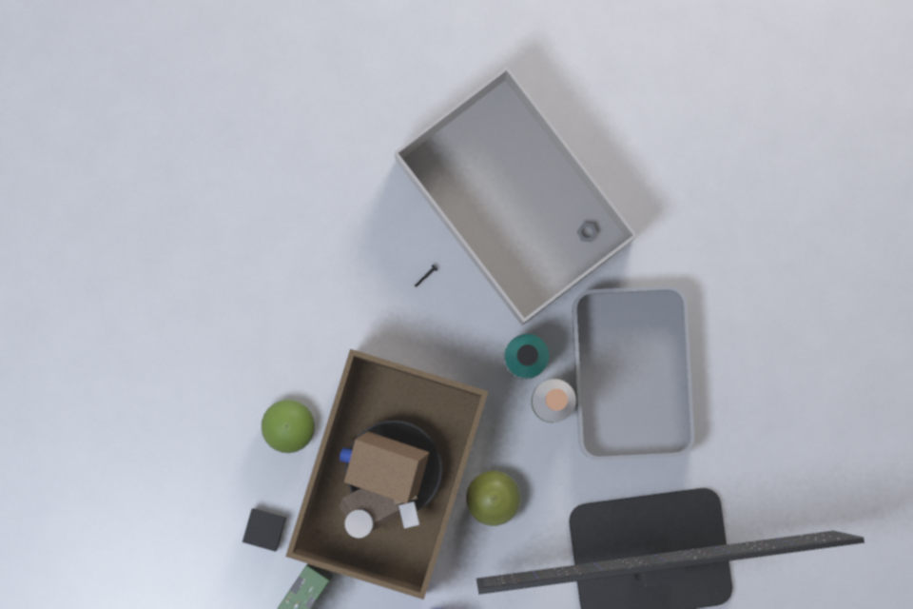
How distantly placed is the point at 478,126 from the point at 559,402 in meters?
0.47

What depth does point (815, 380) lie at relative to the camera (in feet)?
14.22

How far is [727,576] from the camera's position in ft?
14.14

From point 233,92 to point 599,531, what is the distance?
822 millimetres

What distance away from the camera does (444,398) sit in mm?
4329

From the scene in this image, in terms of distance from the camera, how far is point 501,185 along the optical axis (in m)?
4.34

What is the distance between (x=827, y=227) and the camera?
4345mm

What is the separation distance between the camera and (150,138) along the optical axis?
4349 millimetres

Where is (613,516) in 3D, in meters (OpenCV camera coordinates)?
(0.225, 0.303, 4.315)

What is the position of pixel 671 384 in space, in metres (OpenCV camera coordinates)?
(0.309, 0.115, 4.331)

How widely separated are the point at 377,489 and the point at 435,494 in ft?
0.55

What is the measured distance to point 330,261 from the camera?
14.243 feet

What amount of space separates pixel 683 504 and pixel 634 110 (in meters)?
0.57

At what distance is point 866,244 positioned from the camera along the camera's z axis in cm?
434.4
